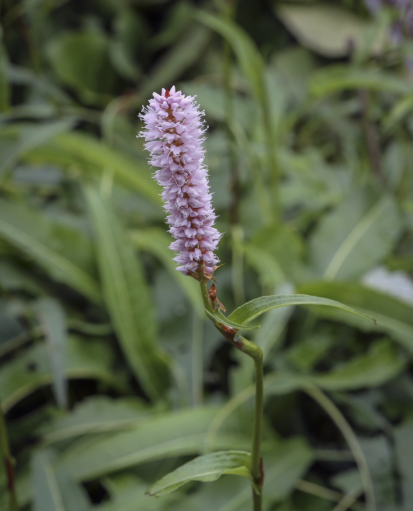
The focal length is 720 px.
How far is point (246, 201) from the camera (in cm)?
37.6
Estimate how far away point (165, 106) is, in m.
0.121
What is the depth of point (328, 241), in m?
0.335
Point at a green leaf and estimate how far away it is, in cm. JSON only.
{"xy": [128, 297], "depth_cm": 29.7}
